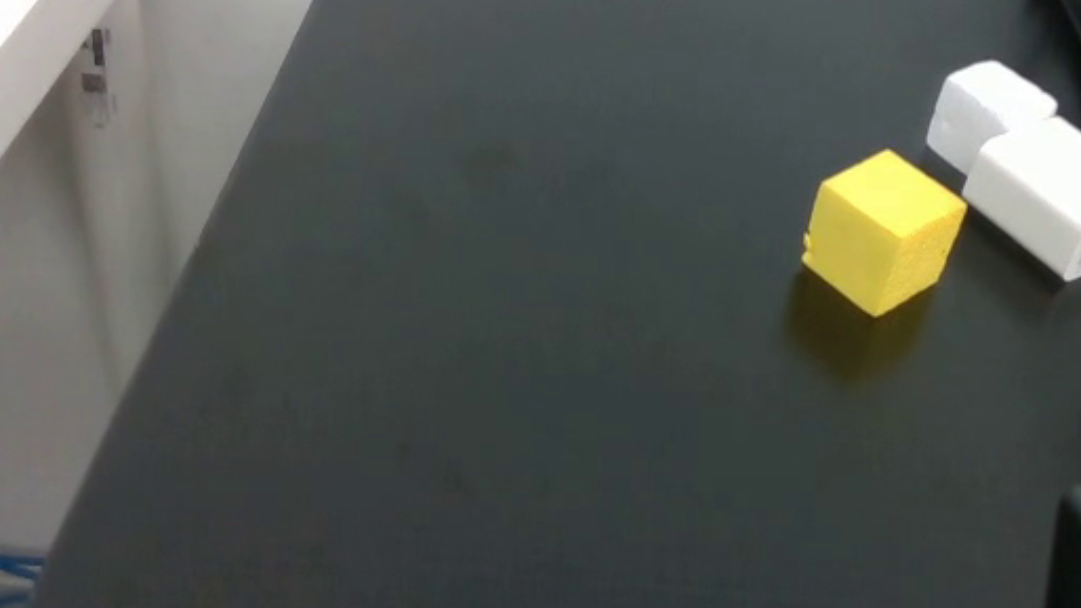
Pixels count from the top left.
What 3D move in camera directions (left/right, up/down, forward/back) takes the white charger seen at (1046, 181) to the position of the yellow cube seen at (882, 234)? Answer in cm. 6.7 left, 2.0 down, 4.5 back
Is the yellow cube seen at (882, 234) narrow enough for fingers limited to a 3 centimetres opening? No.
